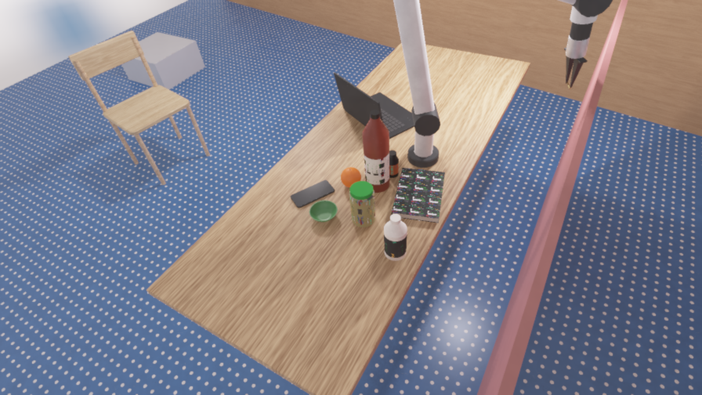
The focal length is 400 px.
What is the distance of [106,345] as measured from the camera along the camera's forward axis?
198.5 cm

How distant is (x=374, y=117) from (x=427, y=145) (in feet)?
1.013

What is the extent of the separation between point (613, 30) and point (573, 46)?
35.3cm

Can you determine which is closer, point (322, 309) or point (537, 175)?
point (322, 309)

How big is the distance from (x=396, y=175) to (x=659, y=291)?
152.5cm

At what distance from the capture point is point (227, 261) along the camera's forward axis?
127.7cm

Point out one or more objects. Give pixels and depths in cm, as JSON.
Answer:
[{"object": "bottle", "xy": [395, 238], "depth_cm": 115.3}, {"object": "laptop", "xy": [365, 103], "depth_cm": 159.3}, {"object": "bowl", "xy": [323, 211], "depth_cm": 139.3}]

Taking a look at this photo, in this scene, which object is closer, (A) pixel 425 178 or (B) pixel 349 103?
(A) pixel 425 178

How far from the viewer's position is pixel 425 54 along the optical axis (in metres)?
1.241

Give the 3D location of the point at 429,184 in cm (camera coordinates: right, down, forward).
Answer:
(28.0, -4.6, 142.1)

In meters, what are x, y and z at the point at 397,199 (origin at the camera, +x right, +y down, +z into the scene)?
(0.161, 0.007, 1.381)

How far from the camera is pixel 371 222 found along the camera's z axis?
52.17 inches

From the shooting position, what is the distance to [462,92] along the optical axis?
186.5 centimetres

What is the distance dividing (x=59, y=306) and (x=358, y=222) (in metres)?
1.883

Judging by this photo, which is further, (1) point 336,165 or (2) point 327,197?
(1) point 336,165

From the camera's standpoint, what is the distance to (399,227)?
1145 millimetres

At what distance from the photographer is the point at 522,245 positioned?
2.215m

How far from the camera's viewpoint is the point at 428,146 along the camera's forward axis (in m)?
1.472
